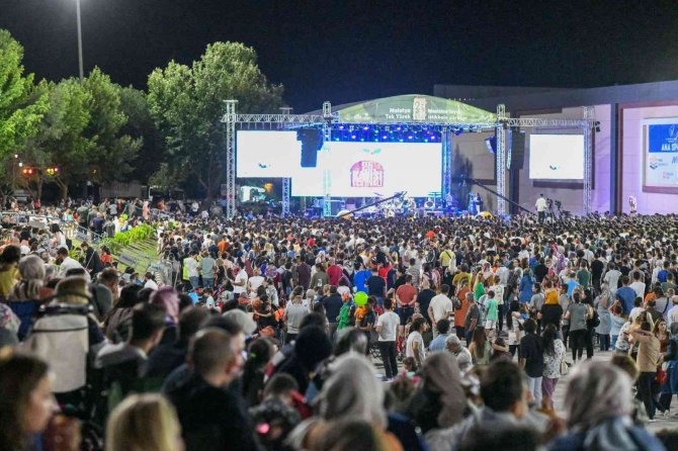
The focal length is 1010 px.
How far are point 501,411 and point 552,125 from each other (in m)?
43.1

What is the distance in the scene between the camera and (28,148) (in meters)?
49.3

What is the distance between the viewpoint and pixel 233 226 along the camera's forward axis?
31.0 meters

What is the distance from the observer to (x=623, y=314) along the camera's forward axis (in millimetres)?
14422

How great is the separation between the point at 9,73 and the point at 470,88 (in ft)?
120

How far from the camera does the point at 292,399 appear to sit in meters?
5.23

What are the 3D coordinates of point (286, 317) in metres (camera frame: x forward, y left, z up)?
(13.88, 0.71, -1.26)

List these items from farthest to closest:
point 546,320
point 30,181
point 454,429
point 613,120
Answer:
1. point 30,181
2. point 613,120
3. point 546,320
4. point 454,429

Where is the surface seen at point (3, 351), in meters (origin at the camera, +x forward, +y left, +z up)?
(4.21, 1.40, -0.52)

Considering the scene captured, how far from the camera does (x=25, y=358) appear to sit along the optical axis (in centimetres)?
387

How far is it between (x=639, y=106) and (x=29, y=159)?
1142 inches

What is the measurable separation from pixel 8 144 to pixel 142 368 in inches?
1537

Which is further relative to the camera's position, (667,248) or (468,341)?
(667,248)

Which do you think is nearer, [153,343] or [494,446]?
[494,446]

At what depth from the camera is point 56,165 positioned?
2164 inches

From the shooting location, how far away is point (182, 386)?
14.8ft

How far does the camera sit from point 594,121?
1825 inches

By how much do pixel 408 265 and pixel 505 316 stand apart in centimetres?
224

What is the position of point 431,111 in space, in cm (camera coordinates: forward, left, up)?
(4309, -395, 485)

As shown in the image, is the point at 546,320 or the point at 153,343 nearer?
the point at 153,343

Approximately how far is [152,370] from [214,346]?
1075 mm

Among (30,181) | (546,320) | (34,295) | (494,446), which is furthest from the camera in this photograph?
(30,181)

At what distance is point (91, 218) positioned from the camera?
3481 cm
